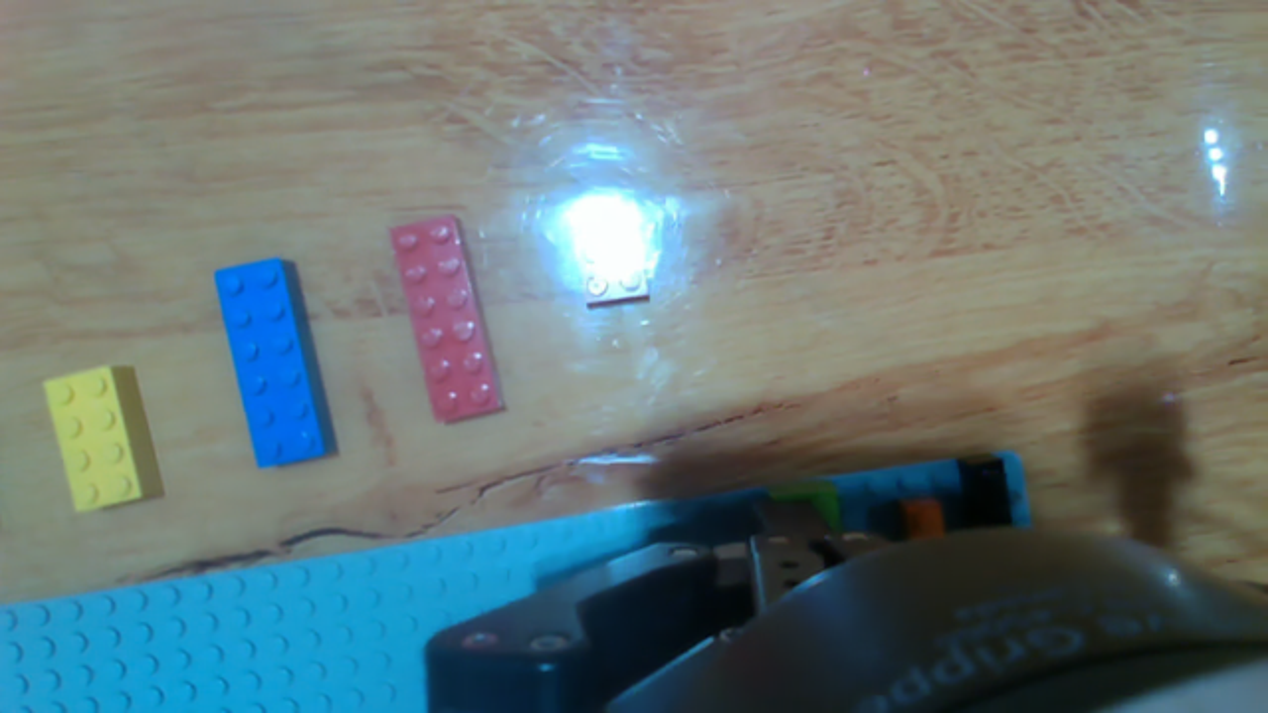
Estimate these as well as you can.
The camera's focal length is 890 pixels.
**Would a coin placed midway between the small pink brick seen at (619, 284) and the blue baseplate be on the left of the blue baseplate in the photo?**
No.

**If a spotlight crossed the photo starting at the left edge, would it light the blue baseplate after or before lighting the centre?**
Before.

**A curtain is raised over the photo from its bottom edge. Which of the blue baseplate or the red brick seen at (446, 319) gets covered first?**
The blue baseplate.

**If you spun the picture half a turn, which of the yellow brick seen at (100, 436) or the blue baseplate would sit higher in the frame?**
The blue baseplate.

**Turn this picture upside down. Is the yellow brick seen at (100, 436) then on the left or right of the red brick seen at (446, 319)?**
Right.

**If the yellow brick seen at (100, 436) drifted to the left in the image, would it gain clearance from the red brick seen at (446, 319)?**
Yes.

